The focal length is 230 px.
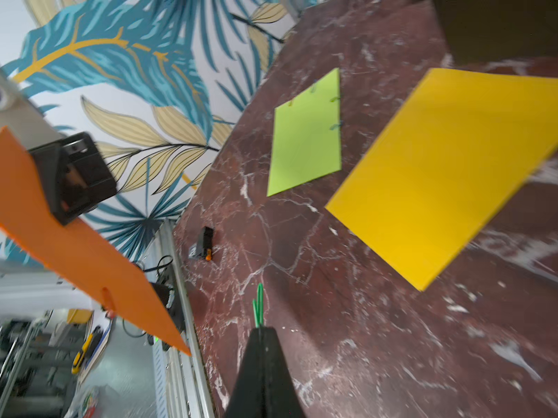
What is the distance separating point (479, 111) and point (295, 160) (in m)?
0.245

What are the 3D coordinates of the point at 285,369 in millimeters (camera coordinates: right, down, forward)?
(2, 46, 73)

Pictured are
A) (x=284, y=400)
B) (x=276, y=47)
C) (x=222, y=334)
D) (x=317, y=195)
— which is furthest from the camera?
(x=276, y=47)

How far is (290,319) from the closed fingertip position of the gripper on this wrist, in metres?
0.237

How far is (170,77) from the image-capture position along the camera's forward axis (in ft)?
2.004

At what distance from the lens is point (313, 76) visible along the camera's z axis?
48.8 cm

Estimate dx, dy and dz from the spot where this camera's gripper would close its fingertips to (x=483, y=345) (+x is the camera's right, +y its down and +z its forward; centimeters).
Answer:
(16.4, 4.9, 10.0)

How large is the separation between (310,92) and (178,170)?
473mm

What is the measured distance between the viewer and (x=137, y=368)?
0.518 metres

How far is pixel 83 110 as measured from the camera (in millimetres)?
547

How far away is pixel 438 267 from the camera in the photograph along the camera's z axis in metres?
0.232

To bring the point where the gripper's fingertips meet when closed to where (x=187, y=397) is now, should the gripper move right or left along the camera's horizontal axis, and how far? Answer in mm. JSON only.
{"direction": "left", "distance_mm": 148}

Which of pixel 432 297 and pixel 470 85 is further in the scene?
pixel 470 85

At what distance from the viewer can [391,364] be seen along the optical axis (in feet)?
0.748

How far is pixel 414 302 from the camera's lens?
0.767ft

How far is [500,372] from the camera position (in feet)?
0.608

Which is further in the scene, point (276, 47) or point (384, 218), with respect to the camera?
point (276, 47)

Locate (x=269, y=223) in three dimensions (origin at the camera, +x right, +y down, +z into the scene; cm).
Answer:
(-1.9, 2.4, 41.2)

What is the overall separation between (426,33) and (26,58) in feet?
2.506

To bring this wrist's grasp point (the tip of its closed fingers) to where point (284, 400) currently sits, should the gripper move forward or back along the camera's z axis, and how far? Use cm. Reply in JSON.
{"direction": "back", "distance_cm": 3.4}

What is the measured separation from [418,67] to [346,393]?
1.238ft

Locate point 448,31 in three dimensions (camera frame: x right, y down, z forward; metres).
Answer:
(0.172, -0.170, 0.252)

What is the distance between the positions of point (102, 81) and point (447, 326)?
771mm

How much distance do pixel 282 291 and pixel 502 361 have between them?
221mm

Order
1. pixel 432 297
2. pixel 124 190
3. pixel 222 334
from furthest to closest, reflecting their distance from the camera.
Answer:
pixel 124 190 → pixel 222 334 → pixel 432 297

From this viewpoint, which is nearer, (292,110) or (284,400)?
(284,400)

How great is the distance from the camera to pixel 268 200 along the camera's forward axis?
43.7 centimetres
